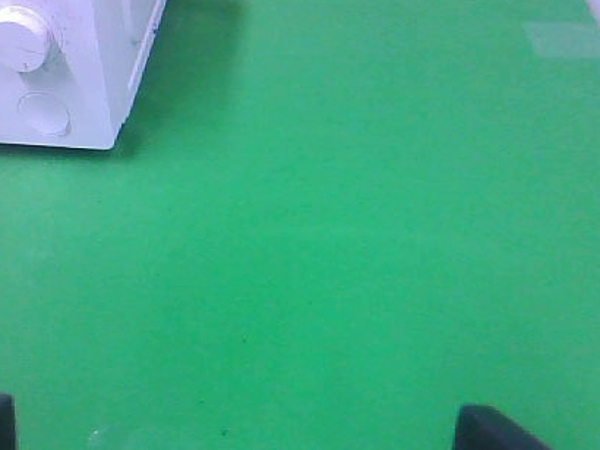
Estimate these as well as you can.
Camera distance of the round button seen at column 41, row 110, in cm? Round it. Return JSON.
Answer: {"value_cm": 50}
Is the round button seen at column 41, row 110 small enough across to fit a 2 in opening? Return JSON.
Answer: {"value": true}
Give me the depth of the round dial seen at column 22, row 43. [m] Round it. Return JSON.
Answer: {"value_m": 0.45}
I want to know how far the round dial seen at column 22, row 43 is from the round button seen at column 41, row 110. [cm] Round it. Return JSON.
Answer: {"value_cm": 6}
